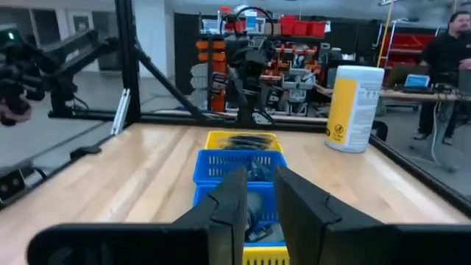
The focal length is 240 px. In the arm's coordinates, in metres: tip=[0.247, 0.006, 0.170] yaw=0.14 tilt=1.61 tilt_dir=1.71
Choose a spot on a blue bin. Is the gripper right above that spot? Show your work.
Blue bin: at (218, 161)
Spot straight below the gripper: below the image
Error right in the image ~ -0.040 m
Error up in the image ~ 0.311 m
Image right, in the arm's axes = (cos(yaw), sin(yaw)) = (cos(0.14), sin(0.14)) = (0.990, 0.140)
Image up, in the arm's axes = (-sin(yaw), cos(yaw)) = (-0.140, 0.990)
Move = error right * image right + error up * image up = -0.040 * (0.990, 0.140) + 0.311 * (-0.140, 0.990) = (-0.083, 0.302) m
Target = tip + move = (0.247, 0.006) + (-0.083, 0.302) = (0.164, 0.308) m
Length of the move = sqrt((-0.083)**2 + 0.302**2) = 0.313 m
Lined up (within 0.02 m)? 0.313 >= 0.02, so no
